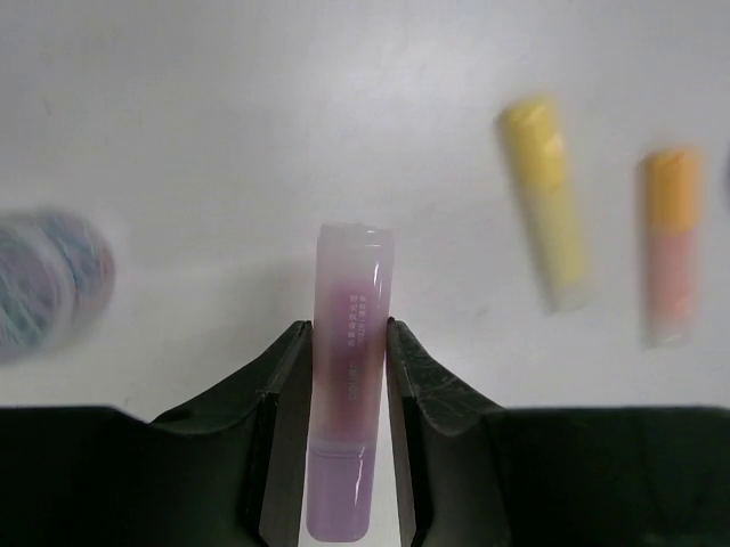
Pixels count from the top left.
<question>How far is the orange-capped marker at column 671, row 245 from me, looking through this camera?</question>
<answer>Approximately 0.274 metres</answer>
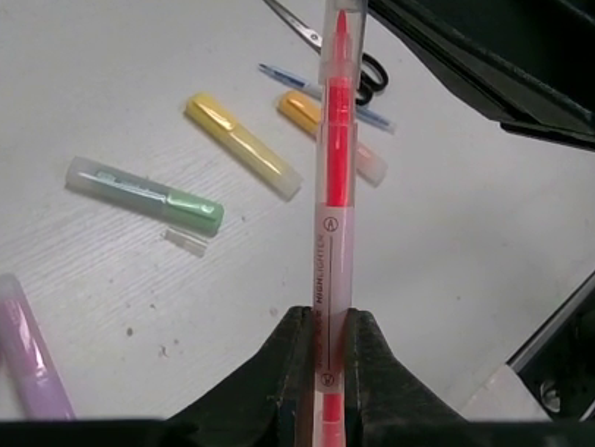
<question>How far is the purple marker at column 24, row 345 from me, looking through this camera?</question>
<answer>Approximately 0.382 metres</answer>
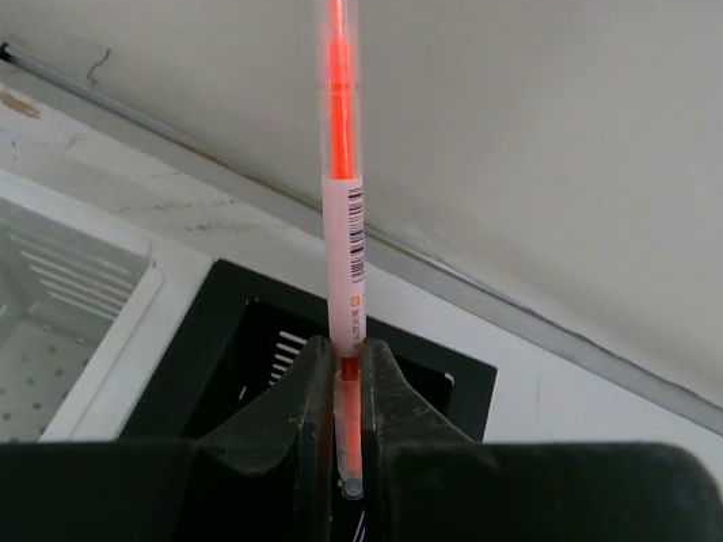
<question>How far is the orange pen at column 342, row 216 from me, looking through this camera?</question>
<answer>Approximately 0.130 metres</answer>
